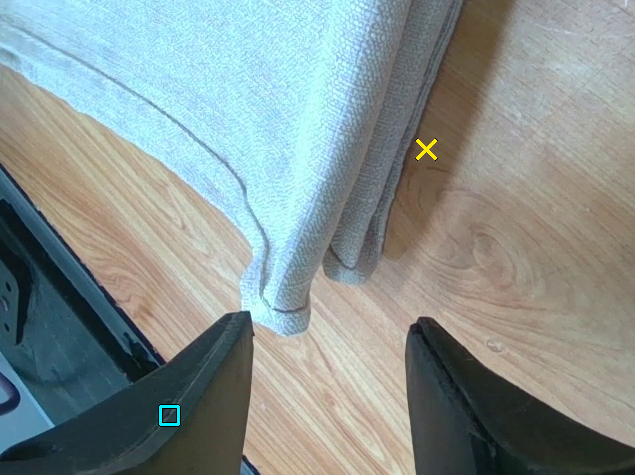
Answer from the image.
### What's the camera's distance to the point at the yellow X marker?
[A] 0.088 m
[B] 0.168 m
B

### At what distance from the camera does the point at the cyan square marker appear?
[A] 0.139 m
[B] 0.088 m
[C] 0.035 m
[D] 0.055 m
B

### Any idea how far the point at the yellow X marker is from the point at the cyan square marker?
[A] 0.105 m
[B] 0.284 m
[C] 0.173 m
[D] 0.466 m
A

